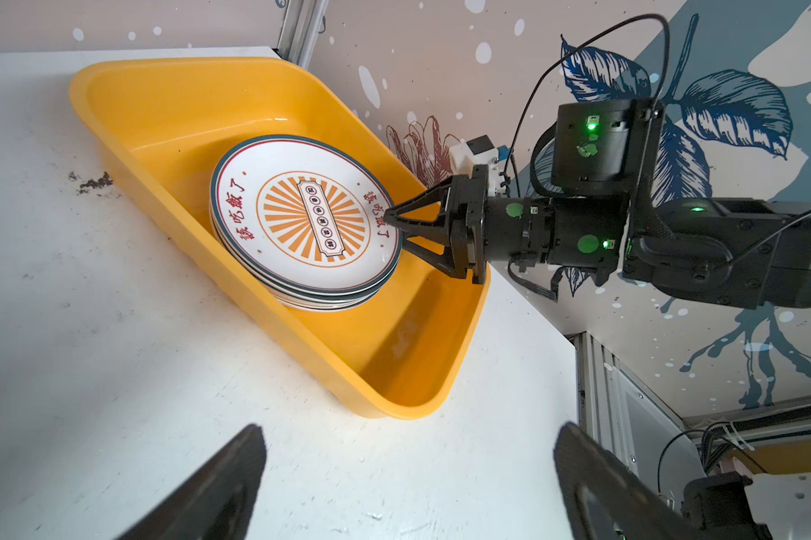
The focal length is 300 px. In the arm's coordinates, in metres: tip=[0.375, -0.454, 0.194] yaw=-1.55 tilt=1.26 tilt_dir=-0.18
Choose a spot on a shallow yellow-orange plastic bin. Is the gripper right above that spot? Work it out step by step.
Shallow yellow-orange plastic bin: at (169, 113)
Going straight down, the gripper lands at: (270, 504)
Offset right in the image ≈ -0.178 m
Offset up in the image ≈ 0.261 m
Image right, in the arm's axes = (cos(yaw), sin(yaw)) = (cos(-1.55), sin(-1.55)) = (0.021, -1.000)
Image up, in the arm's axes = (-sin(yaw), cos(yaw)) = (1.000, 0.021)
Move = offset right × image right + offset up × image up = -0.178 × (0.021, -1.000) + 0.261 × (1.000, 0.021) = (0.257, 0.183) m
Goal = tip + move = (0.375, -0.454) + (0.257, 0.183) = (0.632, -0.271) m
Distance to move = √(0.257² + 0.183²) = 0.315 m
Lined up (within 0.02 m)? 0.315 ≥ 0.02, so no
